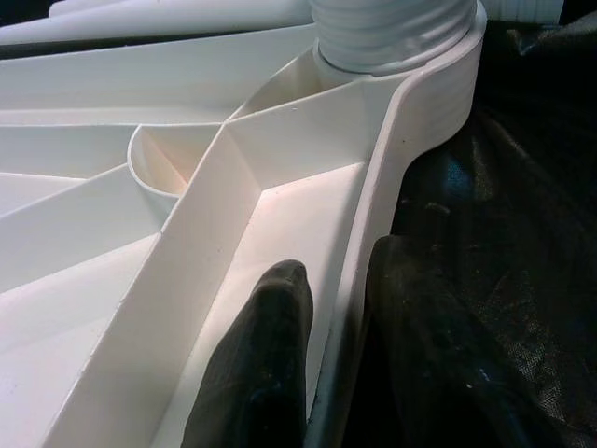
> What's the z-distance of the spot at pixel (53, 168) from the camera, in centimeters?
Roughly 21.0 cm
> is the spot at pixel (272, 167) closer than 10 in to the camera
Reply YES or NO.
YES
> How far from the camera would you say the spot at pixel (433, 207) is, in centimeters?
Roughly 12.9 cm
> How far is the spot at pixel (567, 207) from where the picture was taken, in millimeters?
Roughly 114 mm
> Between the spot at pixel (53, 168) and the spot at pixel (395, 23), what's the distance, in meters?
Roughly 0.196 m
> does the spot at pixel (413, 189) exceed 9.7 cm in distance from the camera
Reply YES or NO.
YES
